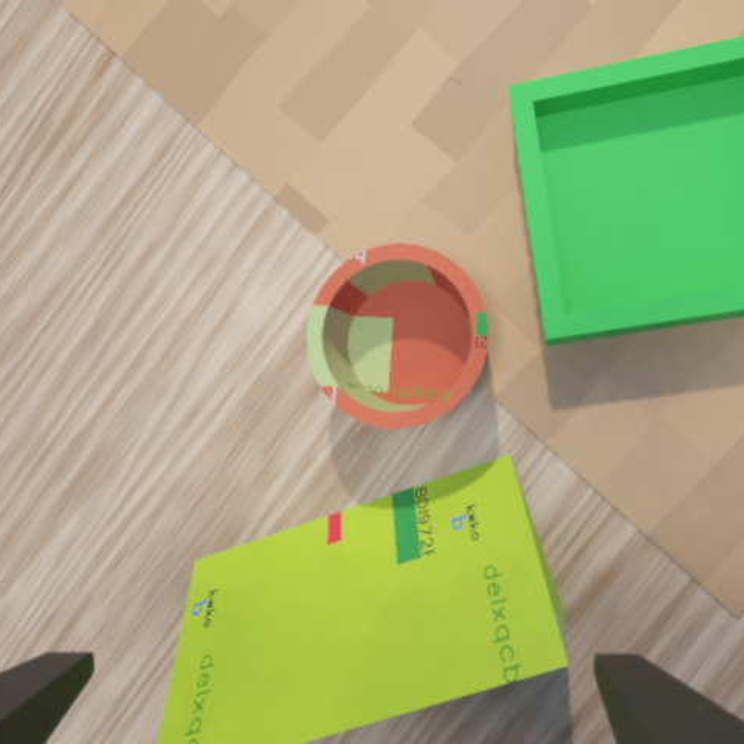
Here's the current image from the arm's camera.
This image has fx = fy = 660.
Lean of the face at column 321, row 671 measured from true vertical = 45°
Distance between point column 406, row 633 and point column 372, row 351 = 8.0 centimetres
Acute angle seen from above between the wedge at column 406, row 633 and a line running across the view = 19°
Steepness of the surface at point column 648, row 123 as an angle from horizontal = 0°
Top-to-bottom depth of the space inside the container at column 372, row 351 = 1.7 centimetres
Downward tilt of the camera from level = 74°
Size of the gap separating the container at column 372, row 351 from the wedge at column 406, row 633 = 1.8 centimetres
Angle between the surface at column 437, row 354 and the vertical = 90°
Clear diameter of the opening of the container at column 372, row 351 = 4.2 centimetres
